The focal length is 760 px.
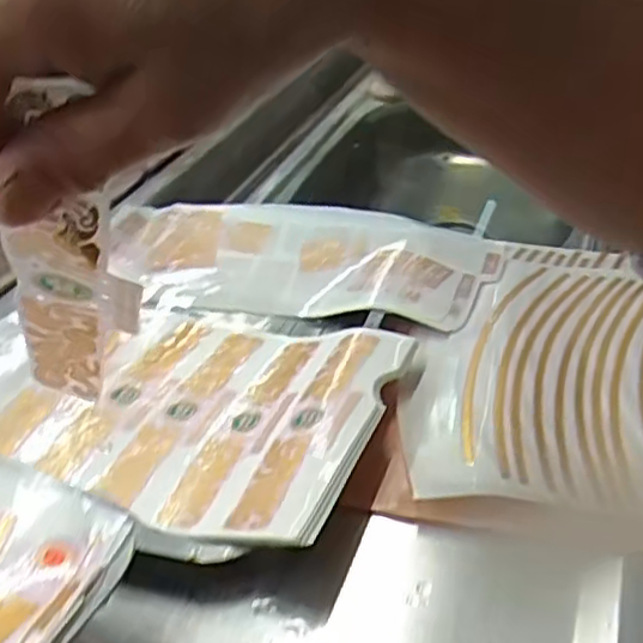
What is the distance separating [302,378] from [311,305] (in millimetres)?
109

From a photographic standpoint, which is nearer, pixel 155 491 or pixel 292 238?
pixel 155 491

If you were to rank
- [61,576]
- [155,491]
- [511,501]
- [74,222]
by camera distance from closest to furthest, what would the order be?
[74,222] < [61,576] < [511,501] < [155,491]

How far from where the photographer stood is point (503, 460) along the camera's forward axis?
430 mm

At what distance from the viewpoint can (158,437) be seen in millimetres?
485

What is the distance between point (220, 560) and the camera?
394 millimetres

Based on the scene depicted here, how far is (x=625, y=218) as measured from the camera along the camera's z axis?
12.04 inches

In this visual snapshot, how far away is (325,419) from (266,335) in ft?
0.436

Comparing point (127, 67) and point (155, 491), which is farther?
point (155, 491)

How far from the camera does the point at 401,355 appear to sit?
492mm

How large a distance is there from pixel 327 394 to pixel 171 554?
5.25 inches

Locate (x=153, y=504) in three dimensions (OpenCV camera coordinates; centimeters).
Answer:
(-9.5, 10.5, 43.8)

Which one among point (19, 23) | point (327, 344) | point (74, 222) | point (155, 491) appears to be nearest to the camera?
point (19, 23)

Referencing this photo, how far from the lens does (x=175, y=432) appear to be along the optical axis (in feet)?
1.599

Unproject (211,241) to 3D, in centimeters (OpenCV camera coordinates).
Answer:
(-9.7, -7.1, 67.7)

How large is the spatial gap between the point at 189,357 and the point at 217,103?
1.224 ft

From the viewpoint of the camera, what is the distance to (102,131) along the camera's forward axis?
0.656ft

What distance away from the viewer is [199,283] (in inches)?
25.08

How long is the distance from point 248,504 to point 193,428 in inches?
3.56

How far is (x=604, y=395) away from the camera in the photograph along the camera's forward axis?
48.5 centimetres

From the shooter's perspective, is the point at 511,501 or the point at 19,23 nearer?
the point at 19,23

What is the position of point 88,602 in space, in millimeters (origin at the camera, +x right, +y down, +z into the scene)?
(-98, 119, 325)

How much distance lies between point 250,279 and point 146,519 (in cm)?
25.6
